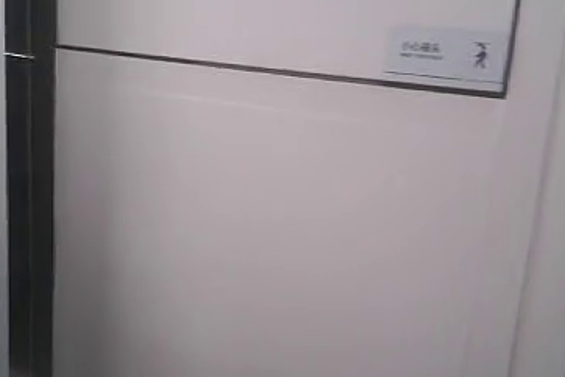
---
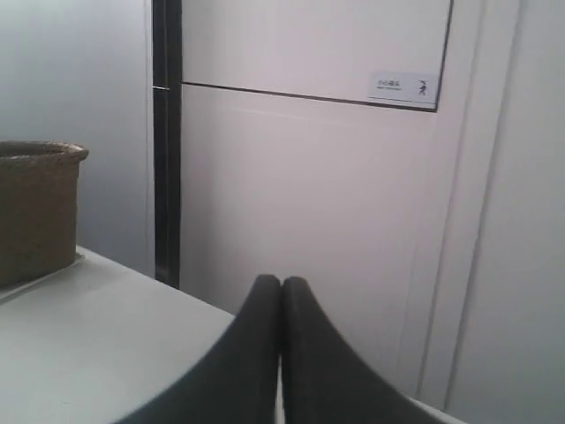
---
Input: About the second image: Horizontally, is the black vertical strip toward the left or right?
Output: left
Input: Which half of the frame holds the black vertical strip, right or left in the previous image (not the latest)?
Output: left
